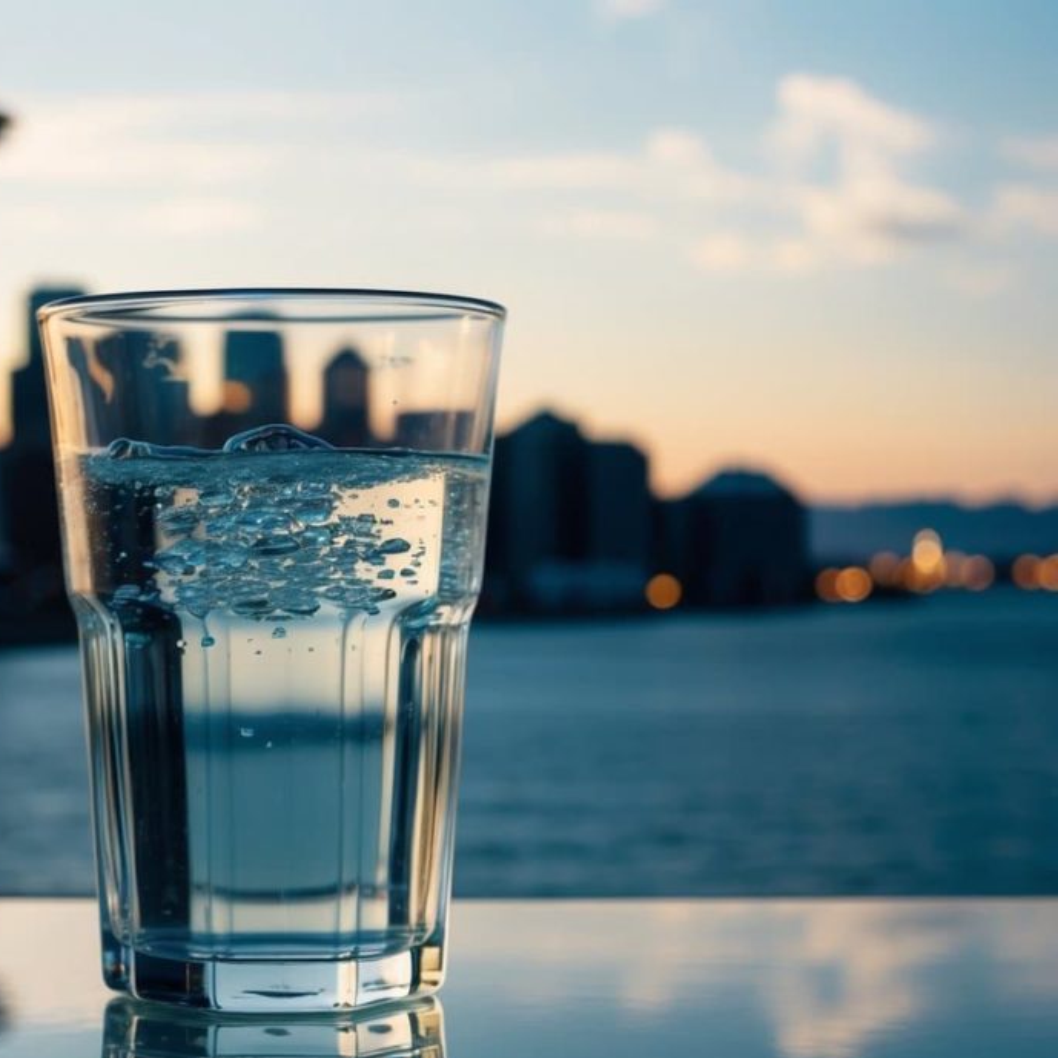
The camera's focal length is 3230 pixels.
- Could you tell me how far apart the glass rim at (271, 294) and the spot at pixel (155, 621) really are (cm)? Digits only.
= 6.6
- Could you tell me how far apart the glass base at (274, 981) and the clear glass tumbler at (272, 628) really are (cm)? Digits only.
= 6.5
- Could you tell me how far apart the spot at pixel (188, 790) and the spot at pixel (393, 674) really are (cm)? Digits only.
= 4.5
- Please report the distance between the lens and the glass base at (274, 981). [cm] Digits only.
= 57.4
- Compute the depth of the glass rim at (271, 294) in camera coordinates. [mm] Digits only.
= 583
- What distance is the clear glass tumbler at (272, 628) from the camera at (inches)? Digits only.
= 23.4
